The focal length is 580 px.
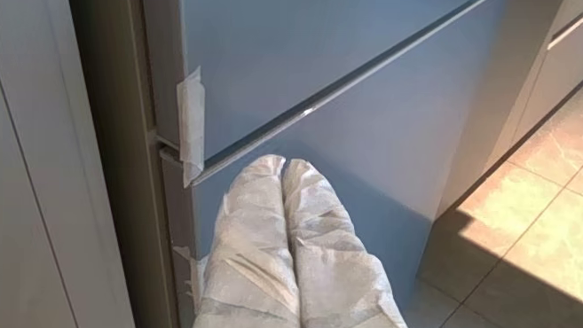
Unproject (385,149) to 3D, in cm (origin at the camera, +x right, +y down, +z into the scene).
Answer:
(12.0, -1.8, 77.5)

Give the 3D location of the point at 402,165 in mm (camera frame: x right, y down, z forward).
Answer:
(157, 3, 857)

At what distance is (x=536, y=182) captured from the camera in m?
1.764

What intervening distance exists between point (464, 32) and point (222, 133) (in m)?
0.457

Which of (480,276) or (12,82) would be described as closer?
(12,82)

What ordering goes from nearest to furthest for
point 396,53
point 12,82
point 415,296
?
point 12,82 → point 396,53 → point 415,296

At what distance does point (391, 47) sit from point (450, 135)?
35.4 centimetres

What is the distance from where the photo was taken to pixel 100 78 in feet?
1.522

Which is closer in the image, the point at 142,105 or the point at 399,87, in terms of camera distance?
the point at 142,105

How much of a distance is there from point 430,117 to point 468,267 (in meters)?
0.756

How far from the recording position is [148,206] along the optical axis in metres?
0.534

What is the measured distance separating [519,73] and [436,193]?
51.0cm

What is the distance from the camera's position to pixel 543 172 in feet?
5.889

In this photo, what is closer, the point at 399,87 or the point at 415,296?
the point at 399,87

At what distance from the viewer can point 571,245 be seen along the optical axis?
1.580 meters

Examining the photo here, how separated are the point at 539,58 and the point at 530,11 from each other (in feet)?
0.881

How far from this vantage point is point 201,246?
52.6cm

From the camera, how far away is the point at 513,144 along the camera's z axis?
5.800 ft

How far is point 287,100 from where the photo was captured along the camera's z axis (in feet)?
1.777

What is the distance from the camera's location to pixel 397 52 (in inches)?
26.58

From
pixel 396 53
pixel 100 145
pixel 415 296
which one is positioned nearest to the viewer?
pixel 100 145

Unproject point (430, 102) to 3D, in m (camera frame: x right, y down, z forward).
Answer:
(0.188, -0.083, 0.825)

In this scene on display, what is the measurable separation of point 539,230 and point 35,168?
1.469m
